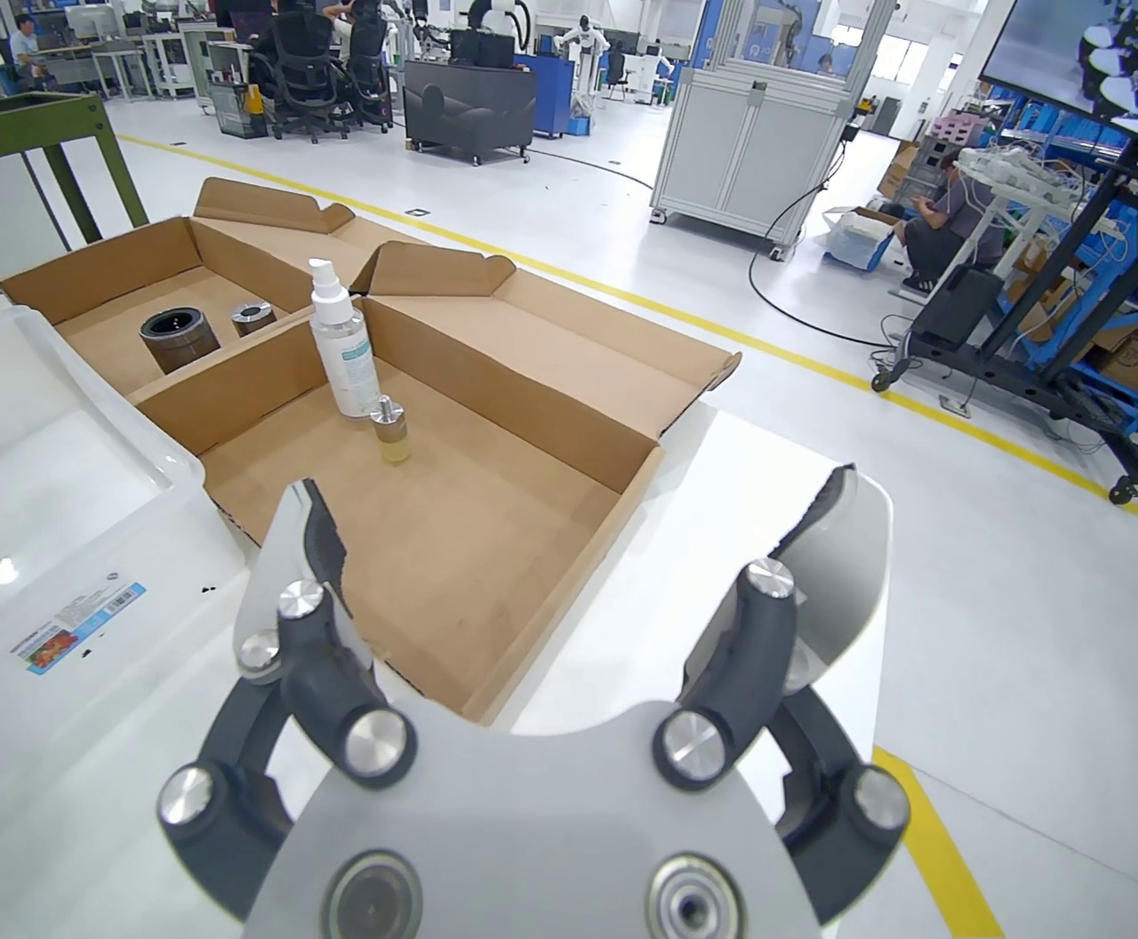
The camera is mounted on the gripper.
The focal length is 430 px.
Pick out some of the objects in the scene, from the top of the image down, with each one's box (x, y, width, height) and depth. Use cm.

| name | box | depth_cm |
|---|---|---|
| black office chair | [272, 10, 77, 134] | 342.4 |
| black office chair | [338, 17, 56, 116] | 364.3 |
| black monitor | [604, 29, 36, 26] | 522.9 |
| black office chair | [605, 50, 23, 50] | 551.7 |
| blue cabinet | [515, 55, 60, 81] | 382.7 |
| brown cardboard box | [0, 179, 407, 218] | 47.1 |
| brown cardboard box | [135, 242, 605, 478] | 36.6 |
| white spray bottle | [309, 259, 72, 159] | 32.5 |
| dark metal cylinder | [230, 301, 46, 35] | 39.7 |
| dark metal cylinder | [140, 307, 80, 67] | 34.1 |
| small glass vial | [370, 395, 41, 70] | 33.2 |

